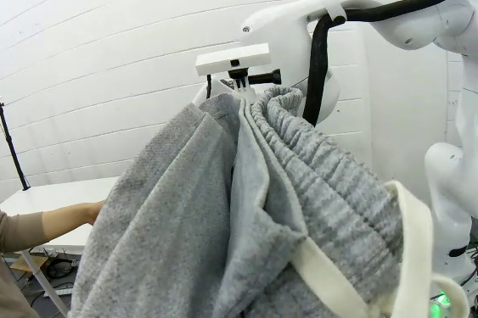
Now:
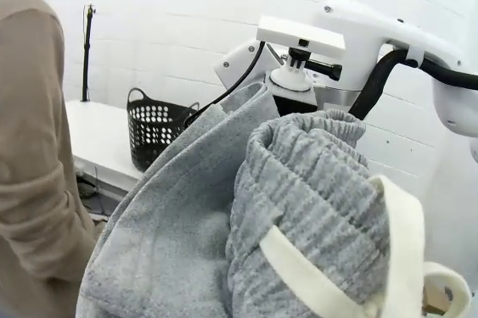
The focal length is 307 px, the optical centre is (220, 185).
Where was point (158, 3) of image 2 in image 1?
[57, 75]
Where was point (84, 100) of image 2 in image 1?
[26, 188]
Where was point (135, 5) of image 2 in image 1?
[38, 84]
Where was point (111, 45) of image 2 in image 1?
[33, 128]
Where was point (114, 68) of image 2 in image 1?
[43, 148]
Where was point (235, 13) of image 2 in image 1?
[125, 56]
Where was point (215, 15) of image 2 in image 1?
[108, 65]
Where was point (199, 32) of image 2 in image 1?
[101, 86]
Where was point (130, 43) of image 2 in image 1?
[47, 120]
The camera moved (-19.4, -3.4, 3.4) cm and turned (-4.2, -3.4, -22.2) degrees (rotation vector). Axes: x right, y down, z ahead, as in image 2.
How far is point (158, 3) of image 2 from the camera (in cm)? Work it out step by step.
Match in image 1: (57, 75)
Lens distortion: too large to triangulate
Depth ≈ 159.7 cm
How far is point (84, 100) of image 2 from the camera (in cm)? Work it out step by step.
Match in image 1: (26, 188)
Lens distortion: too large to triangulate
Depth ≈ 158.3 cm
